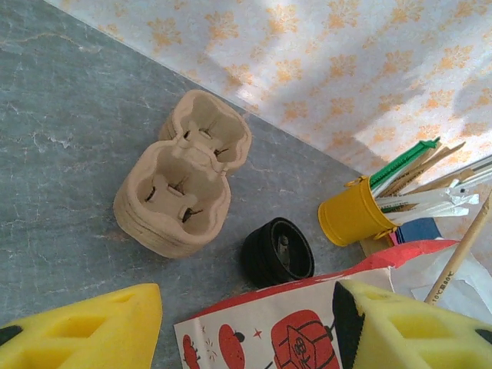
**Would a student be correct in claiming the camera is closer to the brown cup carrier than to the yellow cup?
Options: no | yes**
yes

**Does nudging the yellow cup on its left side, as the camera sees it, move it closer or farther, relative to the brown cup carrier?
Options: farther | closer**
farther

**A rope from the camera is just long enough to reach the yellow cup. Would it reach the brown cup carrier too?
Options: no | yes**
yes

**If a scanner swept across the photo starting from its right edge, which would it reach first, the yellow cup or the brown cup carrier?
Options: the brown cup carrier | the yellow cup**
the yellow cup

